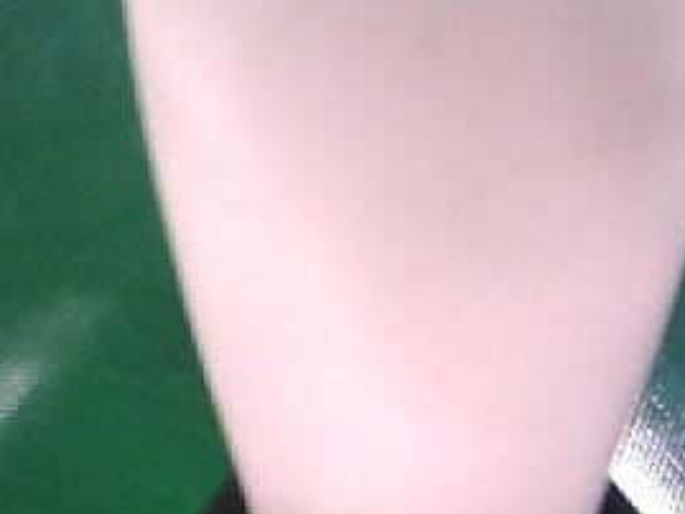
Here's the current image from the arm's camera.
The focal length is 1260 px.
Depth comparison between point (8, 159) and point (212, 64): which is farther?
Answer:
point (8, 159)
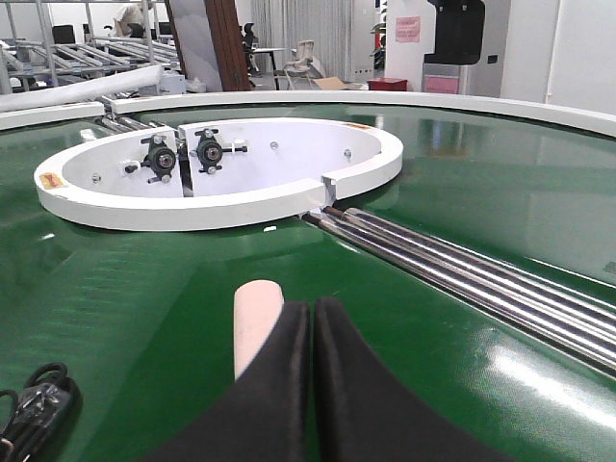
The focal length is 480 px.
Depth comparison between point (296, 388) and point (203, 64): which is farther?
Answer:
point (203, 64)
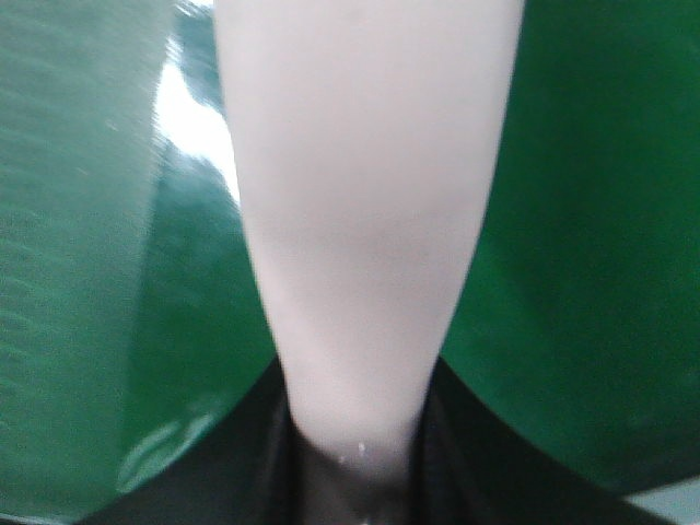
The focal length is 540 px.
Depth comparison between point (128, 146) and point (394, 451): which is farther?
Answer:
point (128, 146)
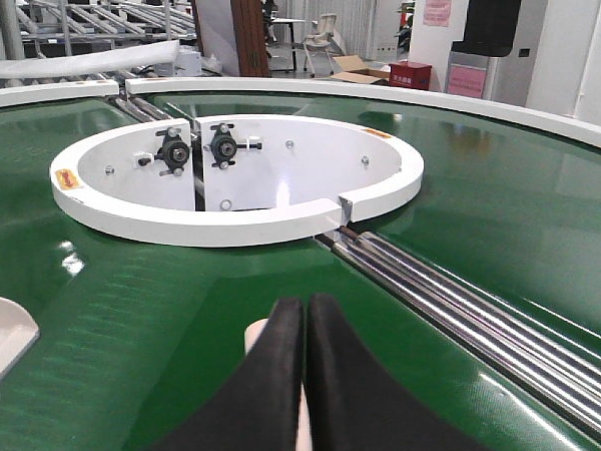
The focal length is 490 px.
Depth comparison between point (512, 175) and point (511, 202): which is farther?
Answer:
point (512, 175)
